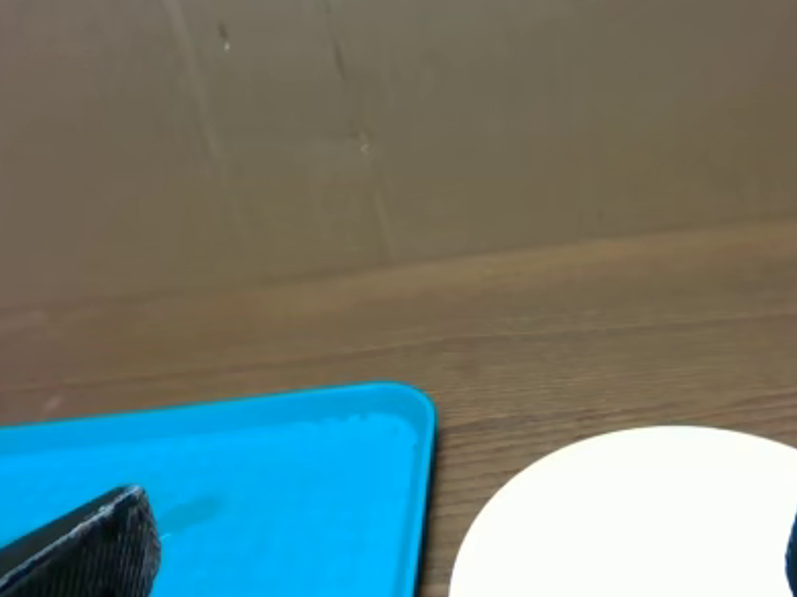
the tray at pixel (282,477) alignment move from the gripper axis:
left by 11.1 cm, down by 19.4 cm
